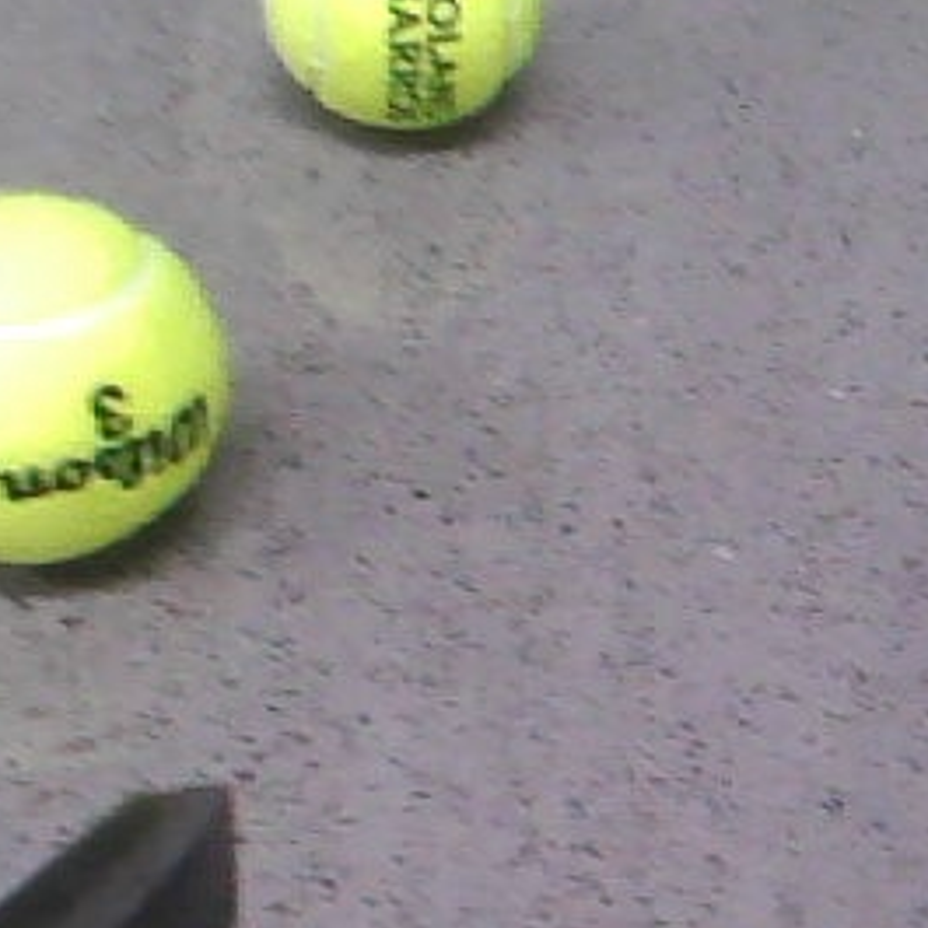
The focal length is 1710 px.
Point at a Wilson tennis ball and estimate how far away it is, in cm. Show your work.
Pixel: (26, 386)
Opposite edges: (28, 194), (28, 562)
Size in the image = 562 - 194 = 368 px
Actual size: about 6.5 cm
Depth = focal length * actual size / size in the image = 1710 * 6.5 / 368 = 30.2 cm
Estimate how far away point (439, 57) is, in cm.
40.9
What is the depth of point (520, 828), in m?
0.300
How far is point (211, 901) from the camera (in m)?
0.108
